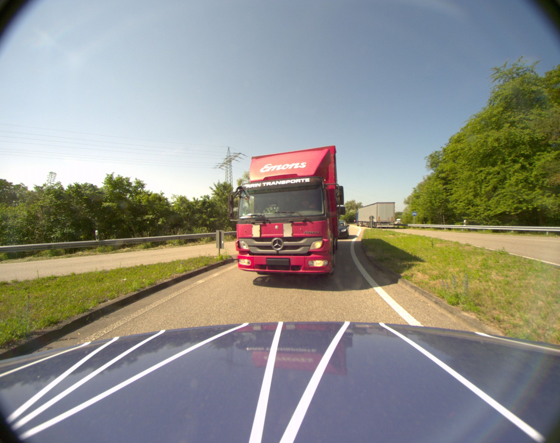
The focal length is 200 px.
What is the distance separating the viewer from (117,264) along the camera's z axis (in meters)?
8.66

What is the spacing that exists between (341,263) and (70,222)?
19.1m

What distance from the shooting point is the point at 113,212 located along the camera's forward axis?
664 inches

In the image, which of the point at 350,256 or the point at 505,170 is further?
the point at 505,170

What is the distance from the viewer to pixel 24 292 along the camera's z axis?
16.0ft

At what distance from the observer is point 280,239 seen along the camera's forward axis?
4.22m

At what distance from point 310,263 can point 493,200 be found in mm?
28664

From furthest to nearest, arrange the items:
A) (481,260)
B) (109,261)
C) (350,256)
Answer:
(109,261)
(350,256)
(481,260)

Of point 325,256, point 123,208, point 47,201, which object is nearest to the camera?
point 325,256

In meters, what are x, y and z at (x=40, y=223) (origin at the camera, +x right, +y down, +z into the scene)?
(-19.30, 0.00, 15.77)

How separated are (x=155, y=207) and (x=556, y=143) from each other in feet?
122

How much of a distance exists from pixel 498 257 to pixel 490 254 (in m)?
1.24

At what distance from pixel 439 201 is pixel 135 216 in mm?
40463

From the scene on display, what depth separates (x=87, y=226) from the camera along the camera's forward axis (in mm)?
16235

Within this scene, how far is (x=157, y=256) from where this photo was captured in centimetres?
1040

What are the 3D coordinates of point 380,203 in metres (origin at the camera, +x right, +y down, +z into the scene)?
(14.57, -2.91, 28.80)

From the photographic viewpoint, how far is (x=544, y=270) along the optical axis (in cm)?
503

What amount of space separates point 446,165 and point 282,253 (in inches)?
1603

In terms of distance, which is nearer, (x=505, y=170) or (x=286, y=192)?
(x=286, y=192)

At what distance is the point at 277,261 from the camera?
4.25 meters

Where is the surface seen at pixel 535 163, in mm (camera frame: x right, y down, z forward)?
(24678, -5776, 19042)

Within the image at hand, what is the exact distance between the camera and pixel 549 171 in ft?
61.5

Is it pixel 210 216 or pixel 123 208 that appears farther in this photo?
pixel 210 216
